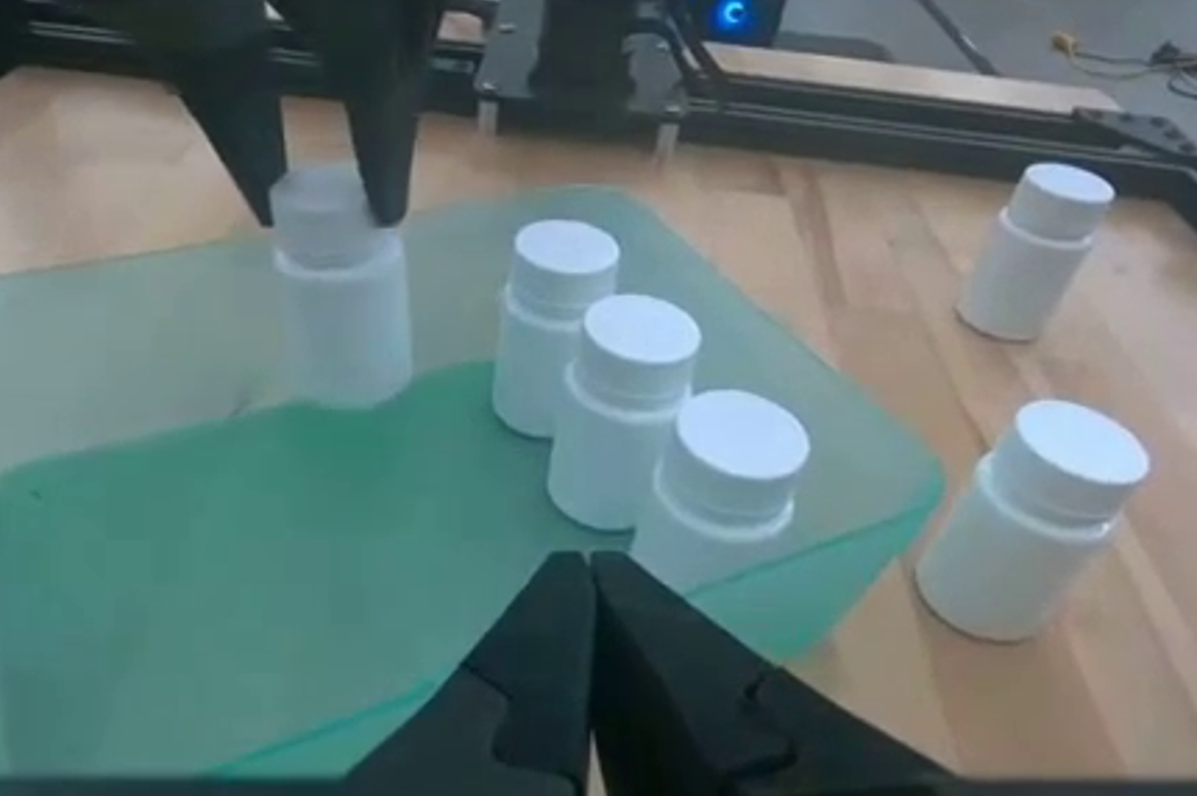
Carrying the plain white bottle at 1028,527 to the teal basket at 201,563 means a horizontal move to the left in the frame.
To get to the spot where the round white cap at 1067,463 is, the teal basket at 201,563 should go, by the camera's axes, 0.249 meters to the right, 0.031 meters up and 0.034 meters back.
